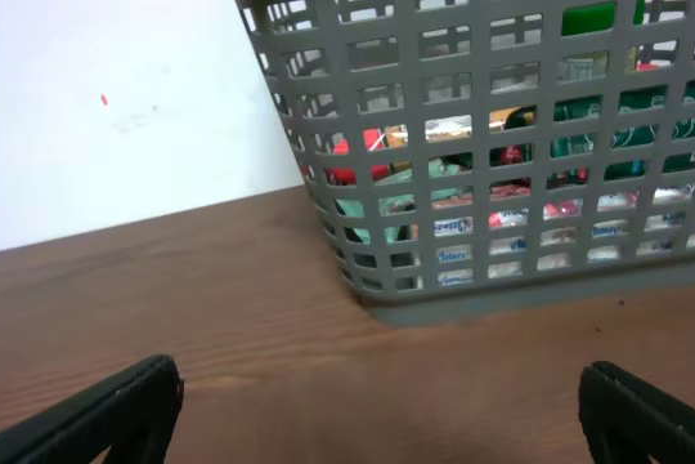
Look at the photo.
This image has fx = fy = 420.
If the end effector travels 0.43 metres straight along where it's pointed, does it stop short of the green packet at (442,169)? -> No
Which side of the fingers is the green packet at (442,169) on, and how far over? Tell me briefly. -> About 0.038 metres to the right.
